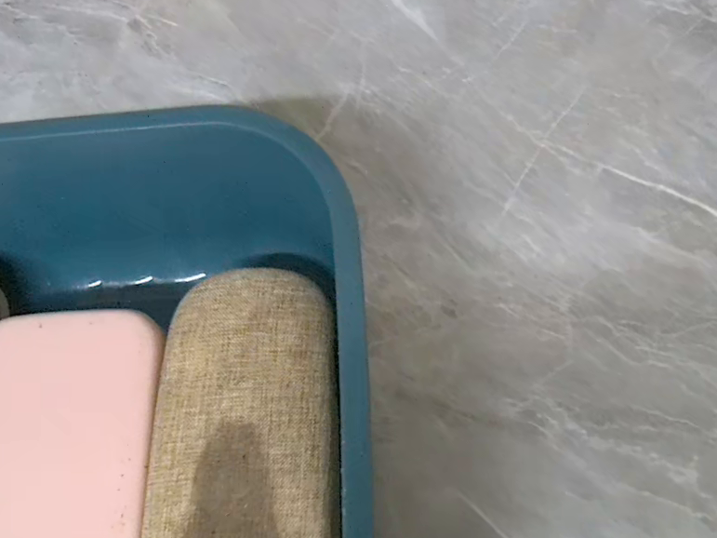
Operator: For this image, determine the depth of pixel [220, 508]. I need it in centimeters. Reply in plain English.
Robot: 19.3 cm from the camera.
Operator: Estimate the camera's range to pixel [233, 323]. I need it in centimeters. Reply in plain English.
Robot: Its depth is about 22.3 cm.
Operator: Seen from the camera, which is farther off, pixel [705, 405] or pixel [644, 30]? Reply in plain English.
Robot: Pixel [644, 30] is the farther one.
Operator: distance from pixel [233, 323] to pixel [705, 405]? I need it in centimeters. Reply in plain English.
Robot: 17.5 cm or so.
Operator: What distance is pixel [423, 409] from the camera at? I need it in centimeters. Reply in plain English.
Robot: 23.7 cm from the camera.
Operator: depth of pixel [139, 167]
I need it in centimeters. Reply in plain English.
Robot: Maybe 23.4 cm.
